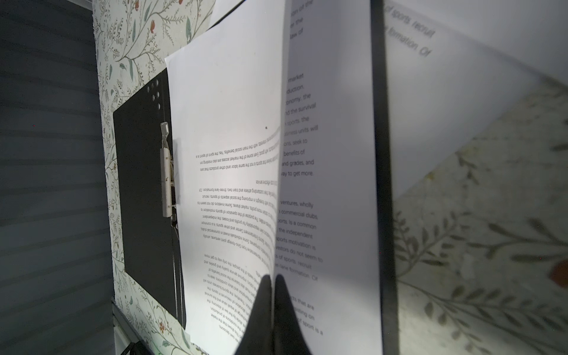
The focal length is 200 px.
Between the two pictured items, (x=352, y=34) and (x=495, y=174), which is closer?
(x=495, y=174)

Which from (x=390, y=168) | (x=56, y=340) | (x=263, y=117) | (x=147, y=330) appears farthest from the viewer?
(x=56, y=340)

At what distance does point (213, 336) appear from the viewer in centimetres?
20.2

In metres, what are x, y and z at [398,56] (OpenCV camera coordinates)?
(0.060, -0.053, 0.096)

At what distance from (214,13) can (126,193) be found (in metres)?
0.341

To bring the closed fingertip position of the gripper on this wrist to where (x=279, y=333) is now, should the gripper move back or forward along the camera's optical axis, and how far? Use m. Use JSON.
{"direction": "back", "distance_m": 0.033}

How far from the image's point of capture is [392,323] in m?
0.103

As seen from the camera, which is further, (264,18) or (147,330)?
(147,330)

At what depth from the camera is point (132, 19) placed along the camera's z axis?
1.050 ft

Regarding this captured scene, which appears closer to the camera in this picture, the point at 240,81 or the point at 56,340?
the point at 240,81

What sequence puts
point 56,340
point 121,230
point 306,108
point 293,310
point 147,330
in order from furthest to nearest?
point 56,340 → point 121,230 → point 147,330 → point 306,108 → point 293,310

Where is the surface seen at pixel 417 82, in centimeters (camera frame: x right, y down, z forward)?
(6.6, -3.9, 9.2)

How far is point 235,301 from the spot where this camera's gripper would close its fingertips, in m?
0.106

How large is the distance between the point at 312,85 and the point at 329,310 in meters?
0.129

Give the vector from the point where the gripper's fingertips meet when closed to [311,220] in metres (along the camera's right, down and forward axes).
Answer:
(0.025, -0.022, 0.032)

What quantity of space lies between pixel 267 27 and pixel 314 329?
0.194 meters

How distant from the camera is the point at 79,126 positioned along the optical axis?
490mm

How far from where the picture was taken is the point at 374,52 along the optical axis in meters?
0.100

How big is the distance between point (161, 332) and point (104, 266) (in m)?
0.336

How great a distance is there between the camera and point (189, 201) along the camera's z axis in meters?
0.215

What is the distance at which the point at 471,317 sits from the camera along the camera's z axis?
8.5 centimetres

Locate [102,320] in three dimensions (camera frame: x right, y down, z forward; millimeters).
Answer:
(-438, 354, 507)

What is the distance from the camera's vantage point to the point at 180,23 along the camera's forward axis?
0.739 ft

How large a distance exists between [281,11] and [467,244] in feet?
0.516

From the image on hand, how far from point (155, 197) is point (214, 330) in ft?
0.601

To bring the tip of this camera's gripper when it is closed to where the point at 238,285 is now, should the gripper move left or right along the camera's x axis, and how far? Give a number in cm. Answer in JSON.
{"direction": "left", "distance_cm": 3.0}

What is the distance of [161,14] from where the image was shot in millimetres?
253
